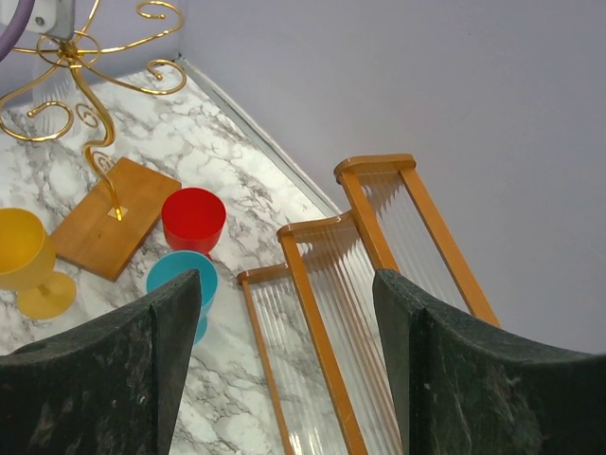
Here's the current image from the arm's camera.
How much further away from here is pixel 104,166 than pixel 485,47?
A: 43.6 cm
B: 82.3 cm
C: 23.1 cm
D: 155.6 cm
C
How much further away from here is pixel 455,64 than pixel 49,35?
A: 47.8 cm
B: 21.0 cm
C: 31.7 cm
B
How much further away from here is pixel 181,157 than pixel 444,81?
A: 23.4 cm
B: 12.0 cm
A
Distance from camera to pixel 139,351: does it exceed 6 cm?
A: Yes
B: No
A
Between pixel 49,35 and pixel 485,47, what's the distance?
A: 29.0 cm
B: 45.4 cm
B
